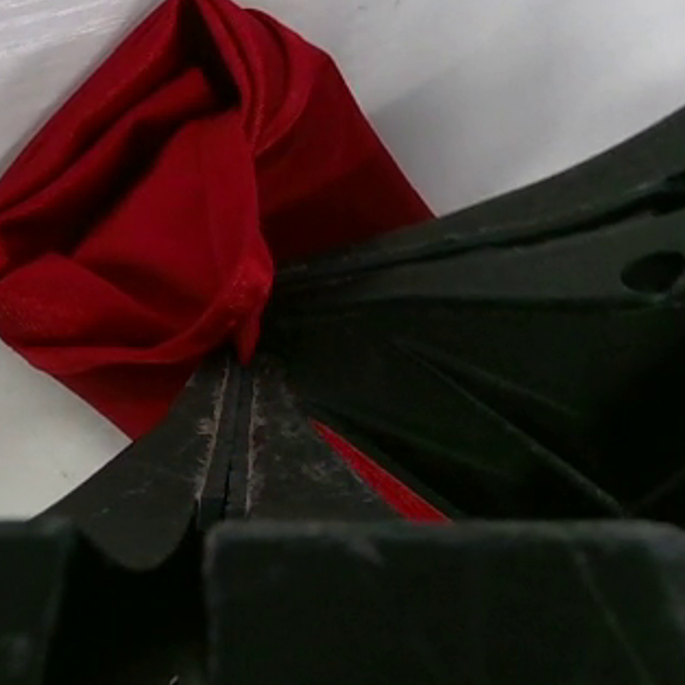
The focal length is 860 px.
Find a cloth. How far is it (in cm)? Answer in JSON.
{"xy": [217, 155], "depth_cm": 14.9}
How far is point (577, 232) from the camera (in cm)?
13.0
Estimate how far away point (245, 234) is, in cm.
14.0
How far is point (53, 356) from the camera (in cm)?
14.8
